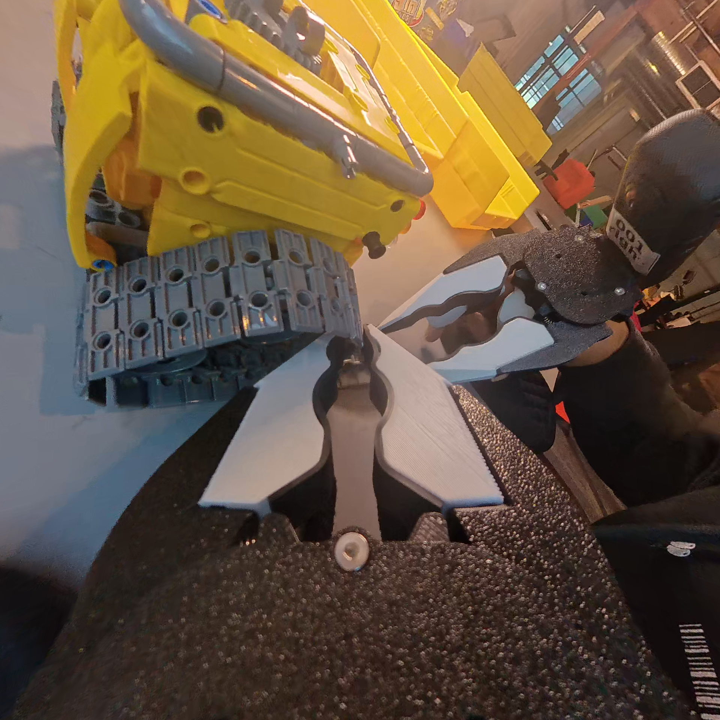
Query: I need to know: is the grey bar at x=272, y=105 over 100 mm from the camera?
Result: No.
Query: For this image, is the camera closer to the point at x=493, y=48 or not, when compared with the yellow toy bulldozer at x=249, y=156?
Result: No.
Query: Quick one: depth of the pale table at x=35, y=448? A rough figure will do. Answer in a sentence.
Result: Along the camera's viewing axis, the pale table at x=35, y=448 is 102 mm out.
